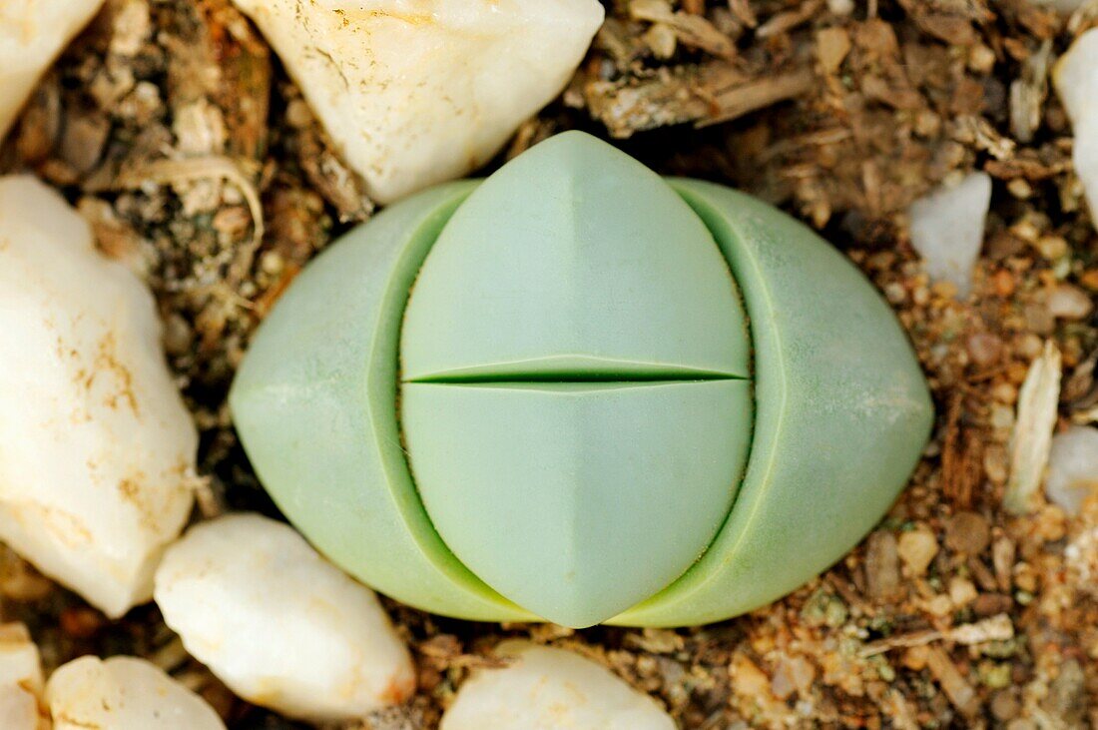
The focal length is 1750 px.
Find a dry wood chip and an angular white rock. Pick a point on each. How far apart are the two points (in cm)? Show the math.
Dry wood chip: pixel (1033, 429), depth ≈ 11.9 cm
Angular white rock: pixel (281, 621), depth ≈ 11.4 cm
Difference in the image plane ≈ 5.2 cm
Depth difference = 11.9 - 11.4 = 0.5 cm
Straight-line distance = sqrt(difference in the image plane^2 + depth difference^2) = sqrt(5.2^2 + 0.5^2) = 5.2 cm
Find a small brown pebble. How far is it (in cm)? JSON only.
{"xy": [881, 565], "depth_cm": 11.9}
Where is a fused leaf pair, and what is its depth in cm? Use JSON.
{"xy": [583, 396], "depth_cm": 9.8}
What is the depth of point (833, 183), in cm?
12.3
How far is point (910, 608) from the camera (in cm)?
11.9
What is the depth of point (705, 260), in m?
0.10
